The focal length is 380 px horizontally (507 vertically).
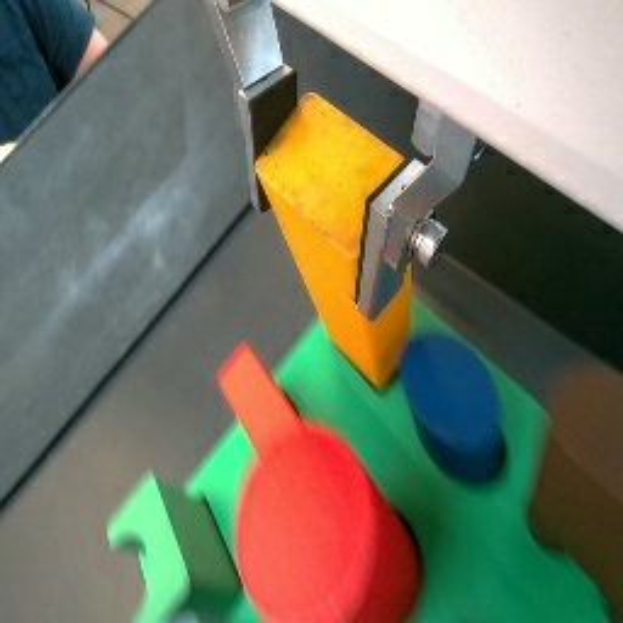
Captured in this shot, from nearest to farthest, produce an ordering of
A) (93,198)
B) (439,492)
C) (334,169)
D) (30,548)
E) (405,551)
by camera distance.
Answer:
(334,169)
(405,551)
(439,492)
(30,548)
(93,198)

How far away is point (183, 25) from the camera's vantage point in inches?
17.59

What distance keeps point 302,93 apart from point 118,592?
0.393 m

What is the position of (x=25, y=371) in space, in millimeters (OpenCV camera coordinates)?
(-305, 49, 411)

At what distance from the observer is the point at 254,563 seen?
5.01 inches

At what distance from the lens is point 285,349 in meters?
0.349

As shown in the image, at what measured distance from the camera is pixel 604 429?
10.4 cm

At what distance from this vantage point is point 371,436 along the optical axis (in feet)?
0.753

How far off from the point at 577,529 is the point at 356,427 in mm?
127

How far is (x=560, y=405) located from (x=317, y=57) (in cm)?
33.0

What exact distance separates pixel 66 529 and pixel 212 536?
225mm

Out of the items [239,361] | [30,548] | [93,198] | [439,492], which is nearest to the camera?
[439,492]

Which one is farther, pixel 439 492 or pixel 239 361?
pixel 239 361

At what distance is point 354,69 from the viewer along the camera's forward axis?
0.330 metres

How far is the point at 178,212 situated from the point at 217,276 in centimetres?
7.5

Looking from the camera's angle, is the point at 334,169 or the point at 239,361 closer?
the point at 334,169

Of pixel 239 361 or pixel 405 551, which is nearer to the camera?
pixel 405 551

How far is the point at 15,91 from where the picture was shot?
732mm

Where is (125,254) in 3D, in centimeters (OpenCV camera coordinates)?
(-20.3, -4.8, 42.8)

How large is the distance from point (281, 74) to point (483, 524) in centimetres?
18.5

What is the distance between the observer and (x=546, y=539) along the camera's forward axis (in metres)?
0.170

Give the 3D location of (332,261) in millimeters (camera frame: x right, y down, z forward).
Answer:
(10, -13, 134)

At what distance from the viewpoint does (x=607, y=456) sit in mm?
101
